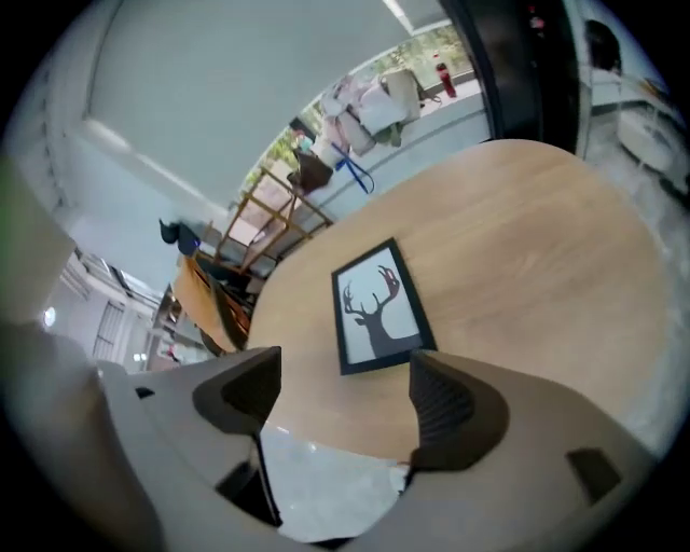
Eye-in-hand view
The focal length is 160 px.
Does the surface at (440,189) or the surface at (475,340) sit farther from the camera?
the surface at (440,189)
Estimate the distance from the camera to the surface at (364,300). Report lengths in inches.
11 inches
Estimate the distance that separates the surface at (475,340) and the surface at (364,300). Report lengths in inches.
7 inches
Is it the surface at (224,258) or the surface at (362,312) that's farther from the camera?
the surface at (224,258)
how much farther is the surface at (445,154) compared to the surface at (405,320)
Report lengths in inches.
19 inches
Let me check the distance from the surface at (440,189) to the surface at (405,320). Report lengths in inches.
10 inches
